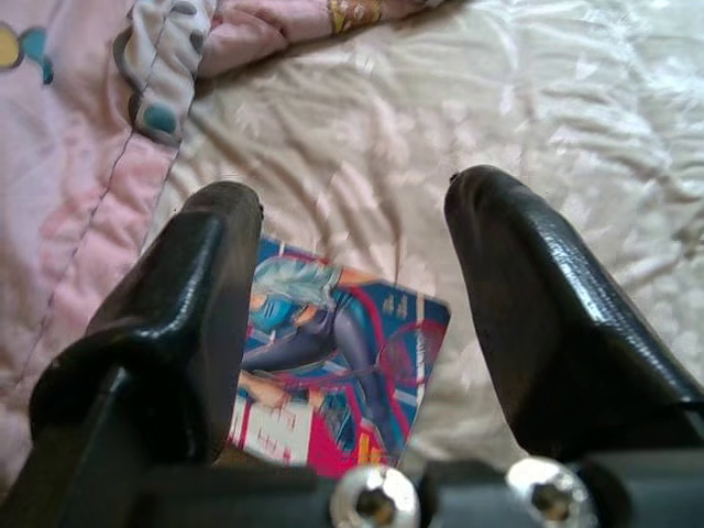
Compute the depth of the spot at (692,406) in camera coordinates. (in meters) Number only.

0.057

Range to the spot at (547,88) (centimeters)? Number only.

49.2

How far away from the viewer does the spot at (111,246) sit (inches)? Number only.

13.4

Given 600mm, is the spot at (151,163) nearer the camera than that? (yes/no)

Yes

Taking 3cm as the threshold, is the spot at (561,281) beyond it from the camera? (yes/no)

Yes

